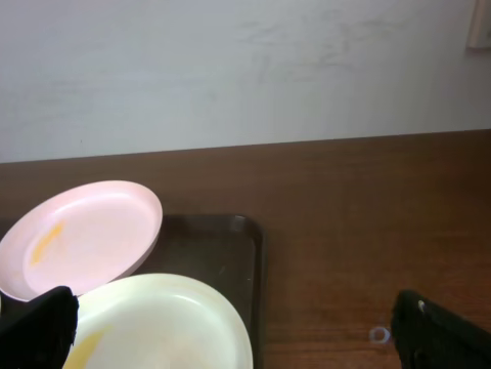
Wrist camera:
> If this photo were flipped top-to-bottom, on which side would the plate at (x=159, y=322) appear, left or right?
Left.
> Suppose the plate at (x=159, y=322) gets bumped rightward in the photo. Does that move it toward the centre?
Yes.
